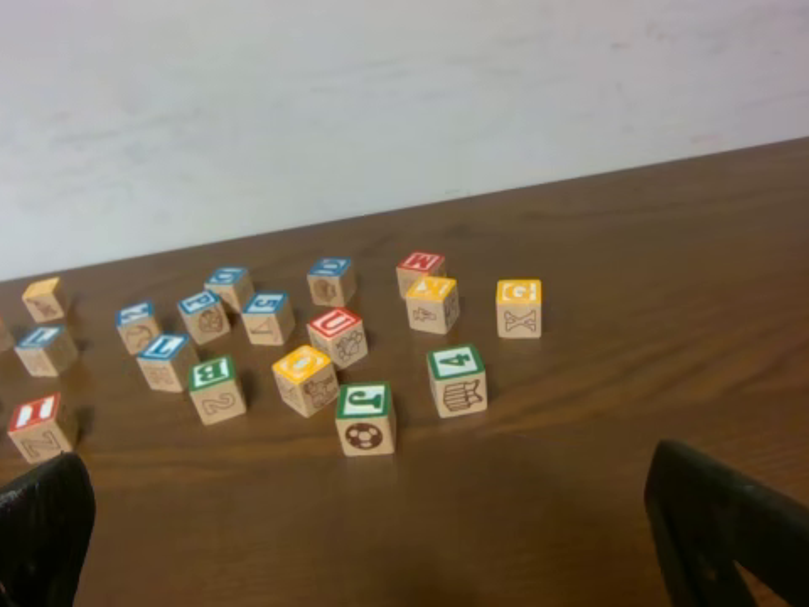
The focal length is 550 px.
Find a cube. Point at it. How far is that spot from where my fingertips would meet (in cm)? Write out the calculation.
Where the fingertips would meet: at (357, 501), depth ~ 9.5 cm
Cube: at (455, 363), depth ~ 33.1 cm
Forward = object depth - fingertip depth = 33.1 - 9.5 = 23.6 cm
Right of the fingertips ~ 5.9 cm
Down from the fingertips ~ 0.3 cm
Distance = sqrt(forward**2 + right**2 + down**2) = sqrt(23.6**2 + 5.9**2 + 0.3**2) = 24.3 cm
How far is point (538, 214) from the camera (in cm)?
54.6
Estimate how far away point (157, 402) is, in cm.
40.0
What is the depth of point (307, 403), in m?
0.352
